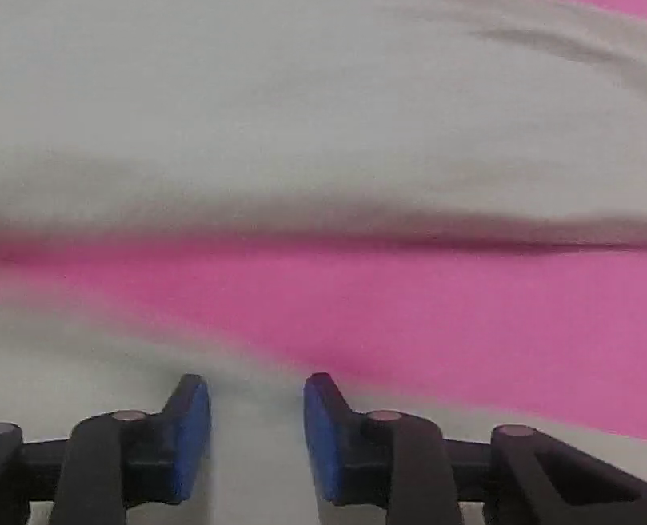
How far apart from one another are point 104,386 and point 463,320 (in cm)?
9.0

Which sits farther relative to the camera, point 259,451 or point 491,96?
point 491,96

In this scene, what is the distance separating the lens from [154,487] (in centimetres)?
9.2

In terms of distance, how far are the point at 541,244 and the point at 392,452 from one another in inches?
3.74

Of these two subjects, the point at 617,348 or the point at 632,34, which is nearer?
the point at 617,348

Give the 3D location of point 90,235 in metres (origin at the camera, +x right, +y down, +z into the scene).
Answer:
(-0.067, -0.008, 0.164)

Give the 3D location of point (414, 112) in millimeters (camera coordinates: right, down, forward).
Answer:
(31, -50, 196)

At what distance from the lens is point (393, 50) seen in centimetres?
22.6

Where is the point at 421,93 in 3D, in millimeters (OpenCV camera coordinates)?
(36, -59, 205)

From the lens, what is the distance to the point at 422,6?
0.255 metres

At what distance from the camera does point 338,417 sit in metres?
0.110

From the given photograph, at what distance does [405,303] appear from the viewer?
0.153m

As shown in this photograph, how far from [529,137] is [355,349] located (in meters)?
0.100

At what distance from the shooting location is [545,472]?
0.083m

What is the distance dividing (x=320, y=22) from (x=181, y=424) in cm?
18.9

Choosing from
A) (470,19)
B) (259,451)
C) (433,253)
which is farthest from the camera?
(470,19)

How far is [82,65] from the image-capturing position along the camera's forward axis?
8.25 inches

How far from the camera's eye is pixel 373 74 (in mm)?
213

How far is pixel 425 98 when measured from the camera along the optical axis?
203 mm

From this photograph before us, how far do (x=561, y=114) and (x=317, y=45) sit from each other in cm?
9.7

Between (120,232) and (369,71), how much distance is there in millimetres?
110

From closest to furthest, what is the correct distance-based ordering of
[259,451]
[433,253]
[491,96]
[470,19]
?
[259,451] → [433,253] → [491,96] → [470,19]
